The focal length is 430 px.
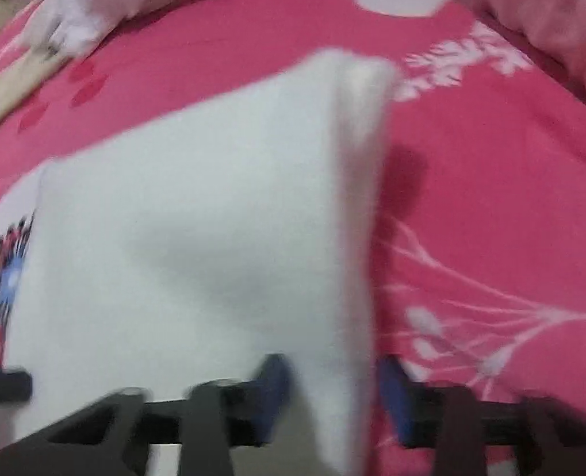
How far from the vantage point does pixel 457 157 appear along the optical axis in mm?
205

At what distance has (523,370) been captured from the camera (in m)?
0.139

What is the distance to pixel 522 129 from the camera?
0.202m

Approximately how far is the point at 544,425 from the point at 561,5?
243 millimetres

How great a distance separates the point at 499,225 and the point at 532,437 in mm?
132

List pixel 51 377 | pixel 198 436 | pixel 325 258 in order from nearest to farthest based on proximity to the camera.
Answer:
pixel 198 436 → pixel 325 258 → pixel 51 377

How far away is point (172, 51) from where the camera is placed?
0.376m

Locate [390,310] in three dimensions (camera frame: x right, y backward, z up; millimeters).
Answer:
(40, -173, -30)

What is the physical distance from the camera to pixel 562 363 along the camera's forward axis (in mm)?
135

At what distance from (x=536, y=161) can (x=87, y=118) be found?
355 mm

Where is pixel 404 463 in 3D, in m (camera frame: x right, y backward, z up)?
(0.039, -0.134, -0.080)

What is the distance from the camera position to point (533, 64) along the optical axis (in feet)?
0.733

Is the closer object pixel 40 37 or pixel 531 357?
pixel 531 357

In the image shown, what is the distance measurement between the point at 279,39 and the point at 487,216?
0.777 feet

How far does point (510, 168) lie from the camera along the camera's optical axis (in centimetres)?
19.2

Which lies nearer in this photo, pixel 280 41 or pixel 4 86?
pixel 280 41

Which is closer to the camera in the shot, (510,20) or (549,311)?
(549,311)

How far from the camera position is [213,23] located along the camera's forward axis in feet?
1.277

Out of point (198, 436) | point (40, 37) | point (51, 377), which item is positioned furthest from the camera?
point (40, 37)

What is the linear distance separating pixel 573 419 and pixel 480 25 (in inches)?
11.20

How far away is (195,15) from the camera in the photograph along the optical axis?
0.420 m

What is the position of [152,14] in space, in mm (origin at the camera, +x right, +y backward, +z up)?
(-173, -446, 271)

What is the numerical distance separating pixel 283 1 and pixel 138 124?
19.2cm
